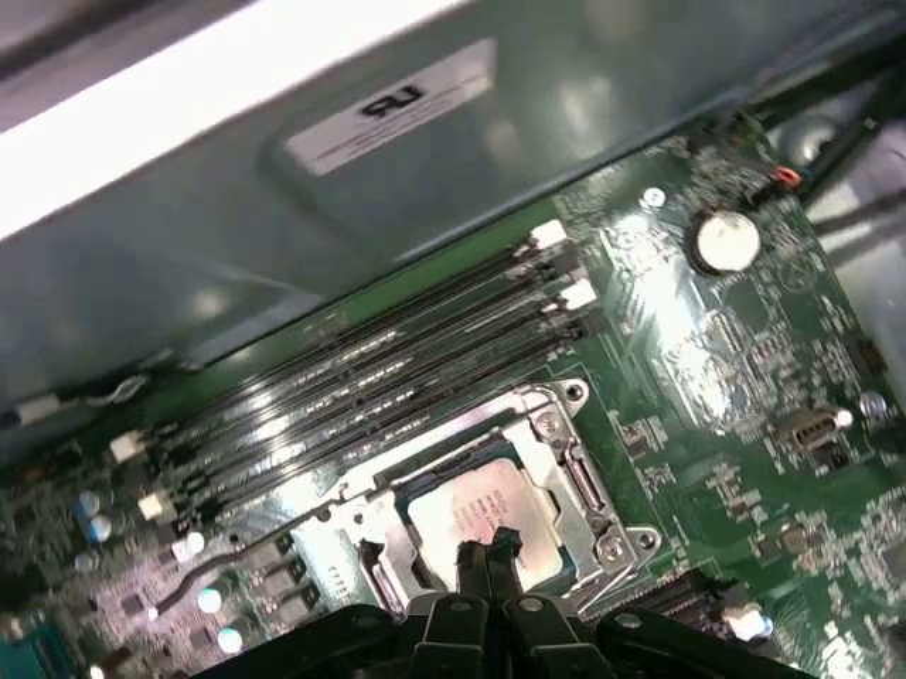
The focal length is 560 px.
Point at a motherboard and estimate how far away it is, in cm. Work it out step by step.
Position in the image: (630, 375)
Edge pixels: (140, 400), (895, 400)
Apparent span = 895 - 140 = 755 px
True span ~ 25.8 cm
Distance = focal length * true span / apparent span = 560 * 25.8 / 755 = 19.1 cm
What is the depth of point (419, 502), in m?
0.183
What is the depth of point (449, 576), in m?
0.183
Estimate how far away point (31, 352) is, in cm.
11.2
